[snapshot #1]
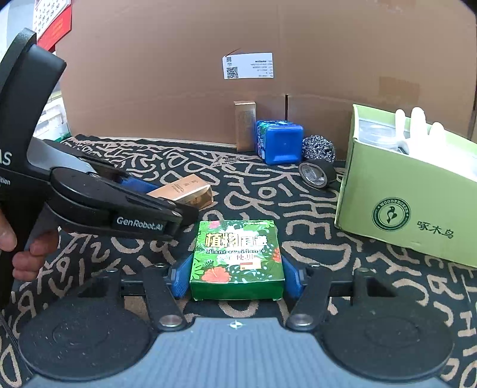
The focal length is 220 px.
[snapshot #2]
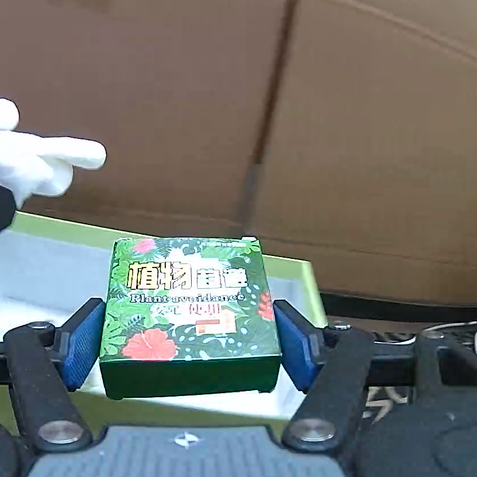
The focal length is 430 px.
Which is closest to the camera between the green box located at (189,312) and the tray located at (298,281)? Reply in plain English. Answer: The green box is closer to the camera.
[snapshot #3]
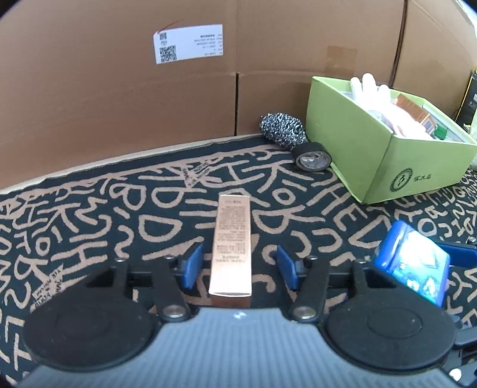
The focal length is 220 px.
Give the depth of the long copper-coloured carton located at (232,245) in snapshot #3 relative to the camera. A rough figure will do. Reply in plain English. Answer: 135 millimeters.
